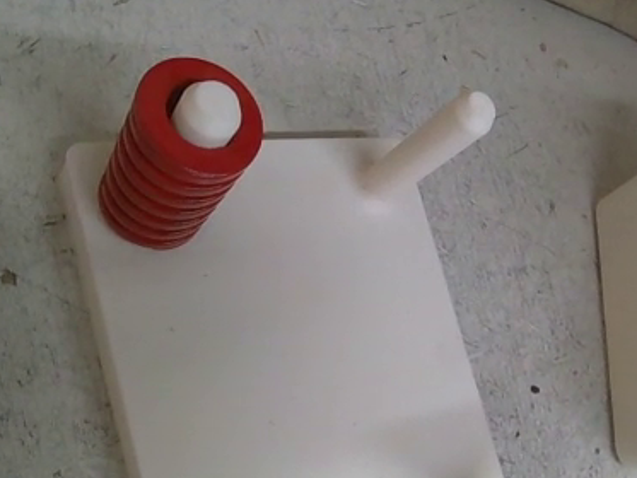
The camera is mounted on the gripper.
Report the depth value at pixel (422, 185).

10.8 inches

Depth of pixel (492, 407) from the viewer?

9.9 inches

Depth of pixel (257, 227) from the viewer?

8.5 inches

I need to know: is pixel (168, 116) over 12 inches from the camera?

nope

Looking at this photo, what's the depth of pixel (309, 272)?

8.6 inches

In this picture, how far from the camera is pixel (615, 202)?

11.9 inches

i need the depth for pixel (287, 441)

7.7 inches

